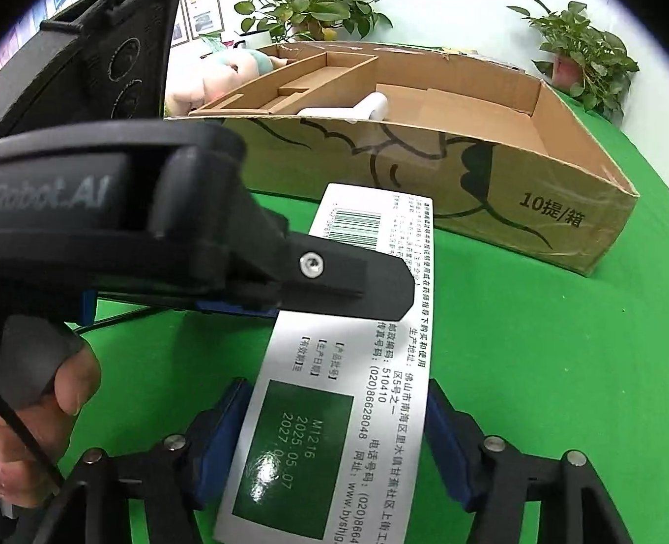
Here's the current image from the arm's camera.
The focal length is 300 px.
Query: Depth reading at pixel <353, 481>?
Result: 7.7 centimetres
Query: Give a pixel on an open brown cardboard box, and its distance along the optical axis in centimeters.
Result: <504, 197>, 15.6 centimetres
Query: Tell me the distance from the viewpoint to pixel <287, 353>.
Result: 10.3 centimetres
